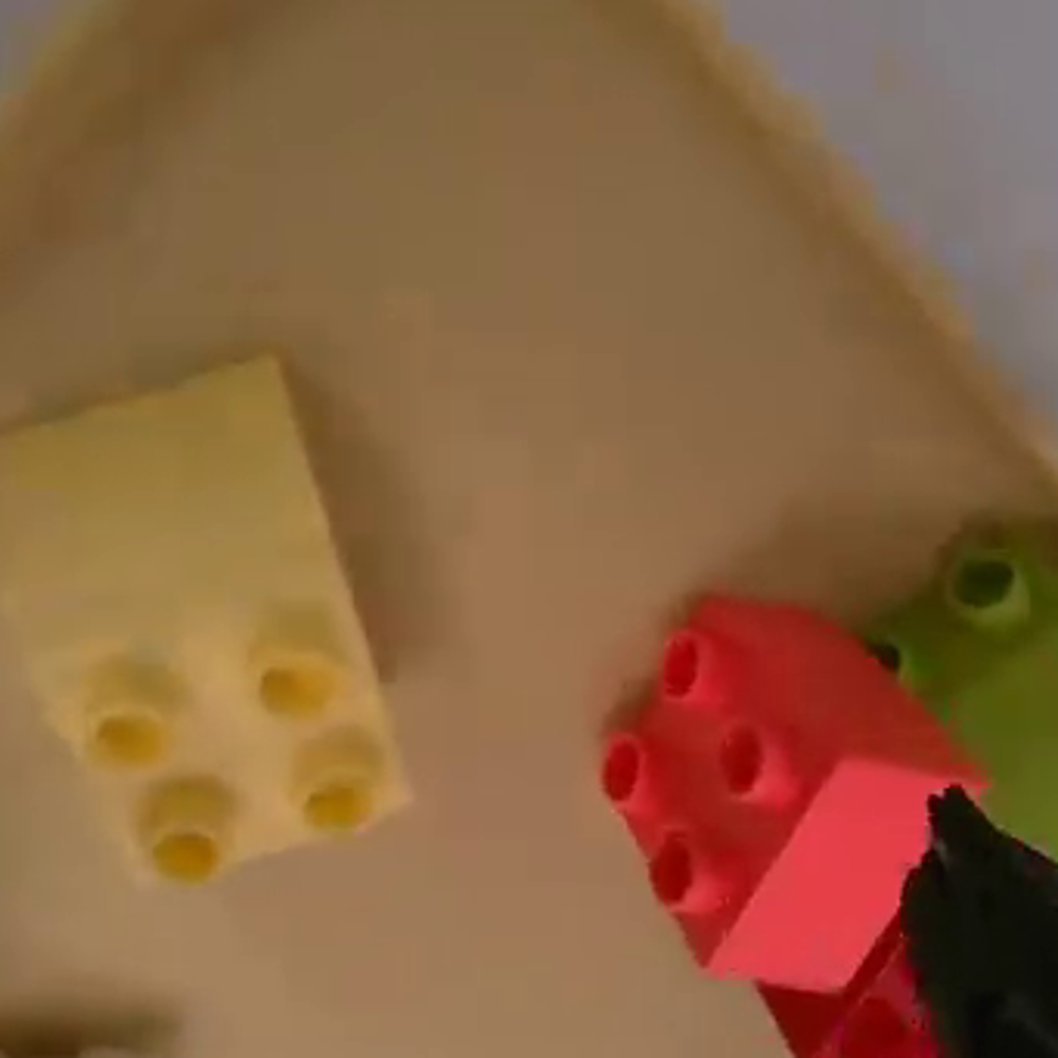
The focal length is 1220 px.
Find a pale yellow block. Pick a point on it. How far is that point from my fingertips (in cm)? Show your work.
Where the fingertips would meet: pixel (361, 892), depth: about 9.5 cm
Pale yellow block: pixel (190, 609), depth: about 11.5 cm
Ahead = object depth - fingertip depth = 11.5 - 9.5 = 2.0 cm
Right of the fingertips: about -1.6 cm
Down from the fingertips: about -1.9 cm
Distance = sqrt(ahead^2 + right^2 + down^2) = sqrt(2.0^2 + (-1.6)^2 + (-1.9)^2) = 3.2 cm
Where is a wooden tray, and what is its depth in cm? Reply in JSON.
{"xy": [516, 197], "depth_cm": 12.1}
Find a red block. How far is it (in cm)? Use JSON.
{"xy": [780, 783], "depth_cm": 12.5}
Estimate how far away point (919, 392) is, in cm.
14.1
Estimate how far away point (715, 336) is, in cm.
13.2
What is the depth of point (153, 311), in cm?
12.0
